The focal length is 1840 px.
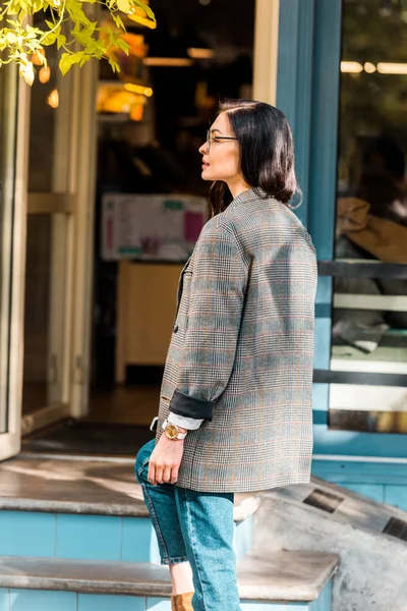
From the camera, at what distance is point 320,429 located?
7786 mm

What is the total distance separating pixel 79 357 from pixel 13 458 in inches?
83.5

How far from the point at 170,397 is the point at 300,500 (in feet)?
8.29

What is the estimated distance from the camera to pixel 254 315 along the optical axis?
4.68 metres

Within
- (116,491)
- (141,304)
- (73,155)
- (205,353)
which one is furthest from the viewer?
(141,304)

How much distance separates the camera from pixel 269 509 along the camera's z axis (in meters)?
7.19

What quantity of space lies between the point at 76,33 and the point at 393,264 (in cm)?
268

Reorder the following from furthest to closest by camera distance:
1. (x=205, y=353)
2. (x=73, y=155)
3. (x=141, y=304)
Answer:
(x=141, y=304) → (x=73, y=155) → (x=205, y=353)

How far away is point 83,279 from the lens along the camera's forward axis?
33.1ft

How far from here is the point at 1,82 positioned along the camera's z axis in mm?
7864

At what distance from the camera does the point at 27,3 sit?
207 inches

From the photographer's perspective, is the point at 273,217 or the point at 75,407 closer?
the point at 273,217

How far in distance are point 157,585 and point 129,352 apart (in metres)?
6.66

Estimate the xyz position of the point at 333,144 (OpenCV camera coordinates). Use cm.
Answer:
(55, -68, 775)

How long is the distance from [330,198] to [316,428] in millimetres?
974

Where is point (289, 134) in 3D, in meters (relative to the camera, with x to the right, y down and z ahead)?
(0.23, -0.45, 4.88)

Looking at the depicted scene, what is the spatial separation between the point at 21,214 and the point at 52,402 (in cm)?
201

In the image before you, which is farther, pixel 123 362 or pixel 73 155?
pixel 123 362

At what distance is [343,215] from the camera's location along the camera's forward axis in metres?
7.83

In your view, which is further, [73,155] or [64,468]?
[73,155]

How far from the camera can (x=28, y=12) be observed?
18.9 feet

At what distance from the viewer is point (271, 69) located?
24.9ft

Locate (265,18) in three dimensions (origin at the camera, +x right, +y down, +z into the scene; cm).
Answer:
(26, -120, 772)
